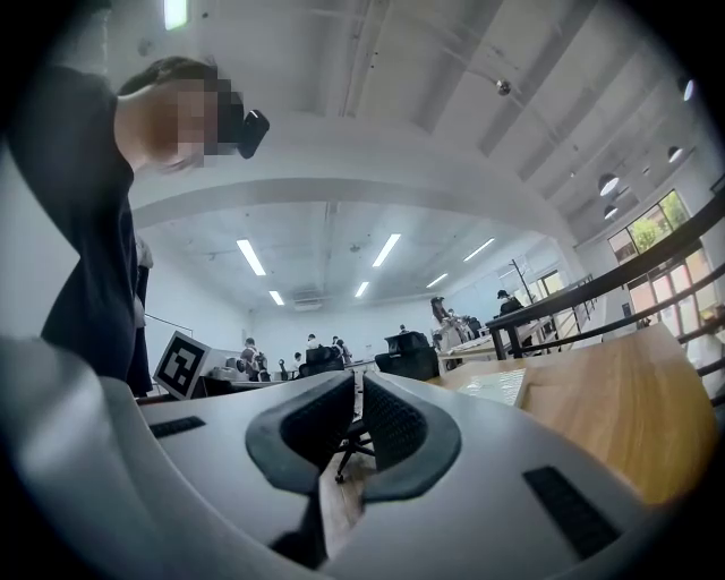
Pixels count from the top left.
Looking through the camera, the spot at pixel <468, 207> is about 158.1 centimeters away.
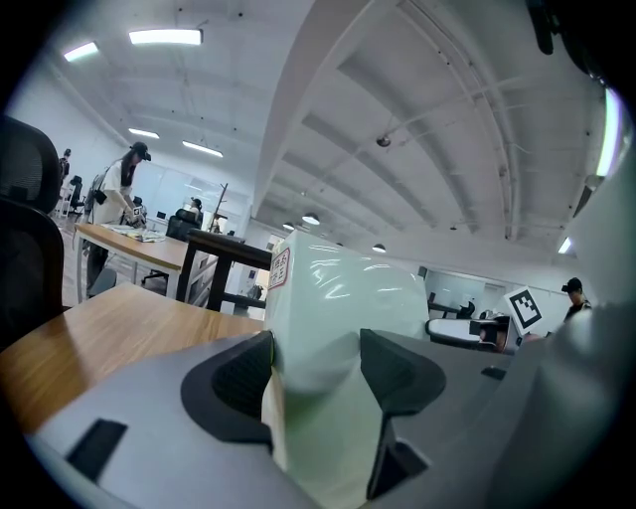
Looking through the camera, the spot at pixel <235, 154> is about 377.6 centimeters away.
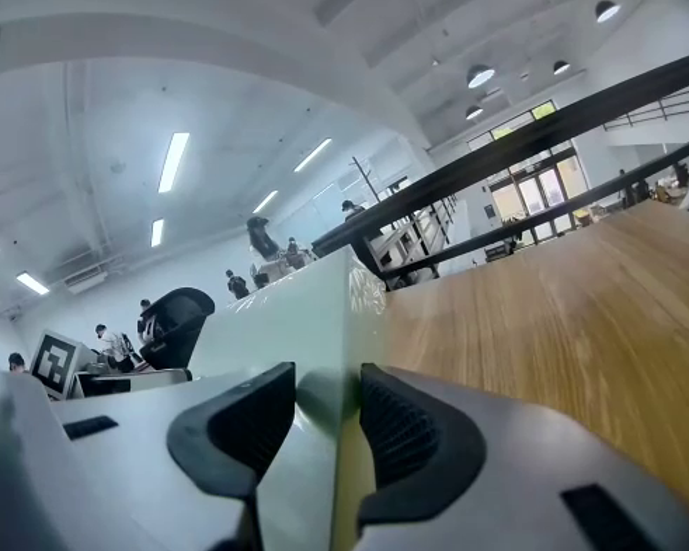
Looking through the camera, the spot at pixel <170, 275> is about 423.6 centimeters away.
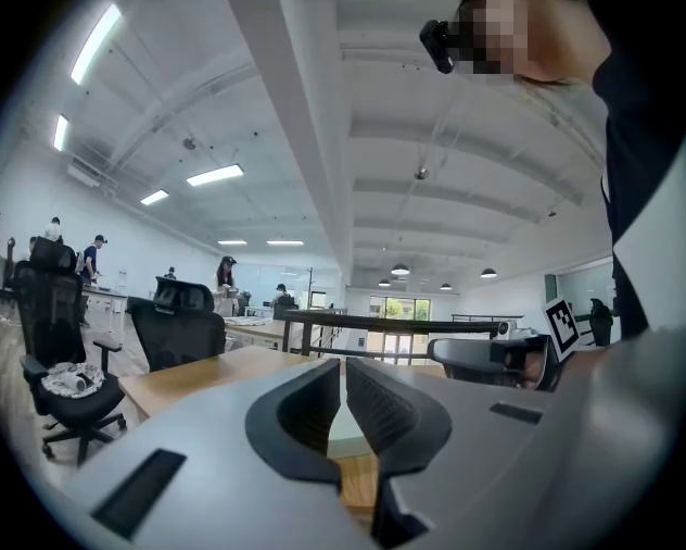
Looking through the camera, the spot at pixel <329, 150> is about 125.9 centimeters away.
